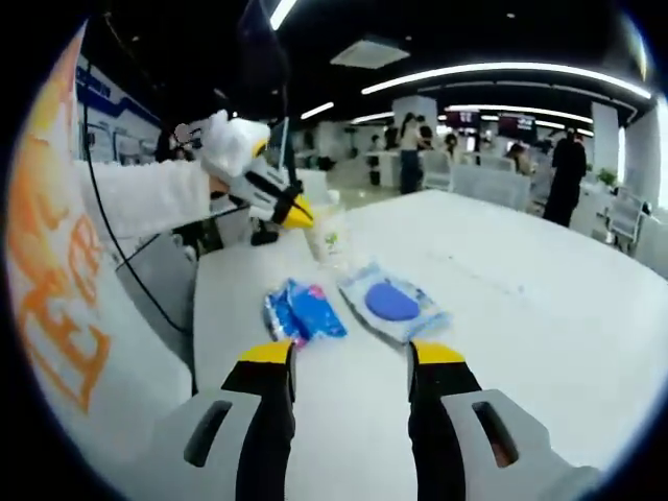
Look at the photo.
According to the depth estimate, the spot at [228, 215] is 0.65 meters from the camera.
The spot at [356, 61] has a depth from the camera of 2.41 meters.
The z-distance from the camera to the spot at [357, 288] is 0.42 meters.
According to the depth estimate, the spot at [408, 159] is 3.42 meters from the camera.
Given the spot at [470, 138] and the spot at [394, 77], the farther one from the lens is the spot at [394, 77].
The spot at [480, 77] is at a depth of 2.99 meters.
